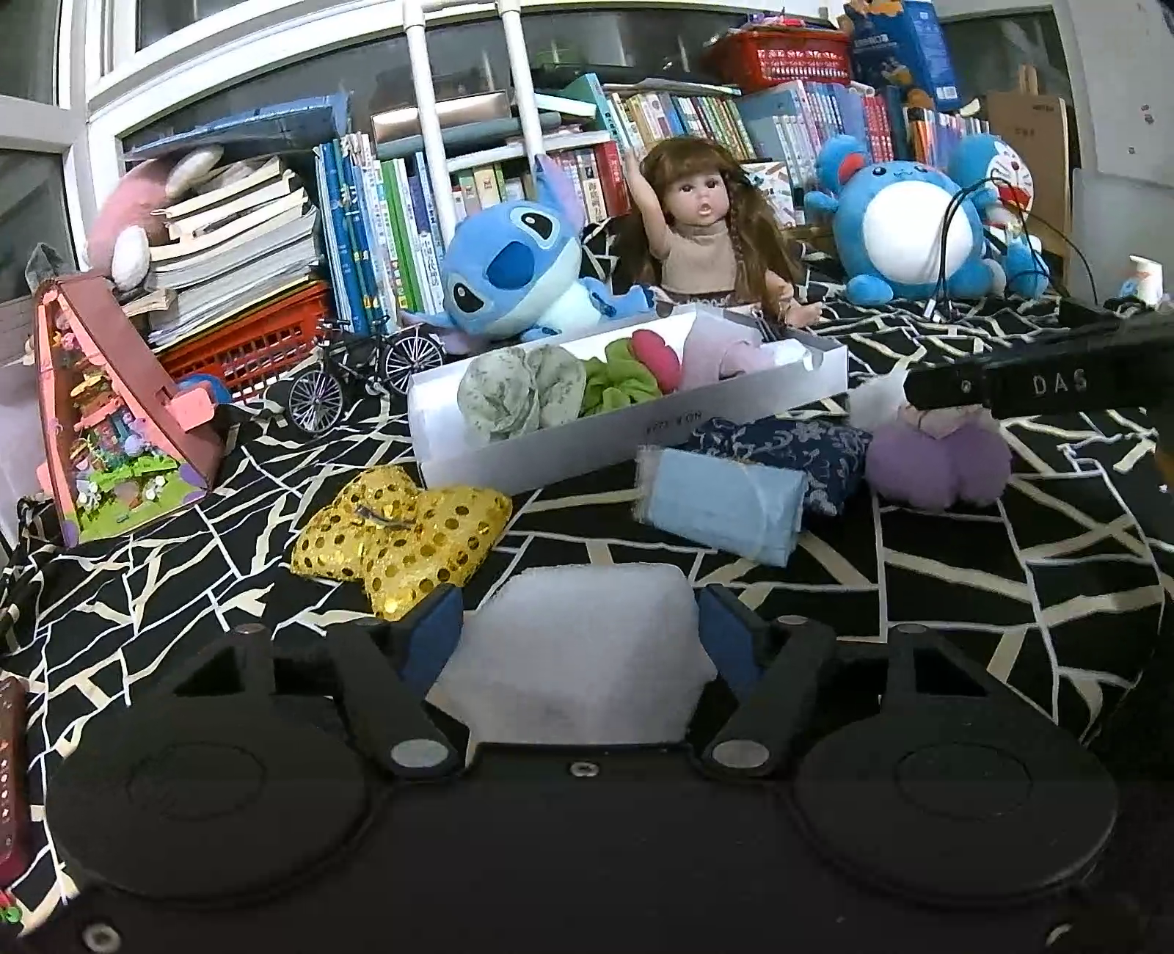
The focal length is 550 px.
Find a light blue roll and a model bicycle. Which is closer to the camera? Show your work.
Light blue roll: at (720, 500), depth ~ 23.9 cm
Model bicycle: at (360, 366), depth ~ 53.2 cm
Compare the depths: 23.9 < 53.2
Closer to the camera: light blue roll
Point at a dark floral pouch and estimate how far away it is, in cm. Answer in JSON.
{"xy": [793, 448], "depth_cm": 25.1}
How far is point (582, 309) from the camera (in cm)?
52.7
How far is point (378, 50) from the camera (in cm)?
61.3
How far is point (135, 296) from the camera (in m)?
0.41
